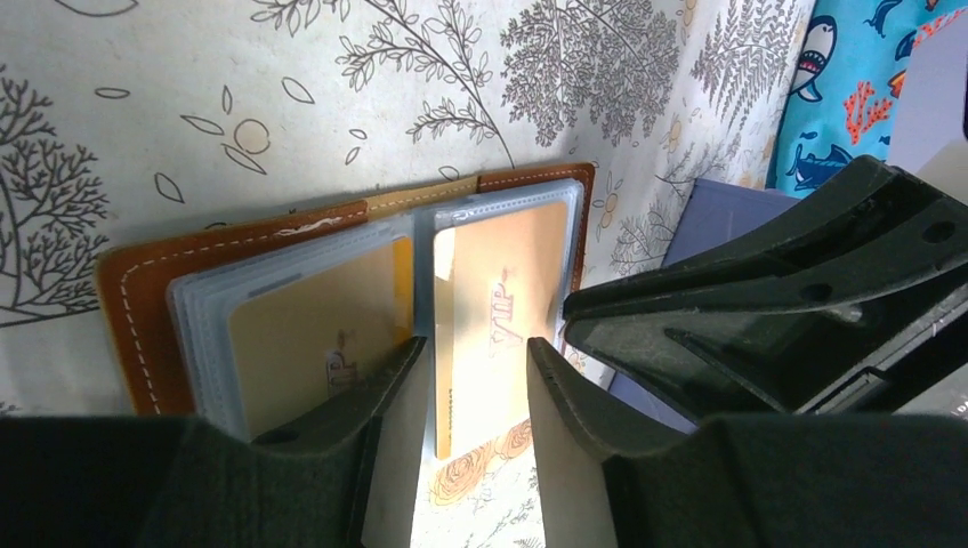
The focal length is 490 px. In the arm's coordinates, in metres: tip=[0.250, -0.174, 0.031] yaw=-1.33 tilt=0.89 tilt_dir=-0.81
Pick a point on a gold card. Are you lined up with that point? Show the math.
Gold card: at (491, 303)
Going straight down, the gripper lands at: (464, 332)
Error right in the picture ≈ 0.012 m
Error up in the picture ≈ 0.005 m
Picture right, in the arm's axes = (cos(yaw), sin(yaw)) = (cos(-1.33), sin(-1.33)) = (0.238, -0.971)
Picture up, in the arm's axes = (-sin(yaw), cos(yaw)) = (0.971, 0.238)
Move = error right * picture right + error up * picture up = 0.012 * (0.238, -0.971) + 0.005 * (0.971, 0.238) = (0.008, -0.010) m
Goal = tip + move = (0.250, -0.174) + (0.008, -0.010) = (0.258, -0.184) m
Length of the move = sqrt(0.008^2 + (-0.010)^2) = 0.013 m
Lined up (within 0.02 m)? 0.013 < 0.02, so yes
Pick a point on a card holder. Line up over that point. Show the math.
Card holder: at (137, 308)
Going straight down, the gripper lands at: (464, 332)
Error right in the picture ≈ -0.077 m
Error up in the picture ≈ 0.036 m
Picture right, in the arm's axes = (cos(yaw), sin(yaw)) = (cos(-1.33), sin(-1.33)) = (0.238, -0.971)
Picture up, in the arm's axes = (-sin(yaw), cos(yaw)) = (0.971, 0.238)
Move = error right * picture right + error up * picture up = -0.077 * (0.238, -0.971) + 0.036 * (0.971, 0.238) = (0.017, 0.083) m
Goal = tip + move = (0.250, -0.174) + (0.017, 0.083) = (0.267, -0.091) m
Length of the move = sqrt(0.017^2 + 0.083^2) = 0.085 m
Lined up before the move (within 0.02 m)? 0.085 >= 0.02, so no
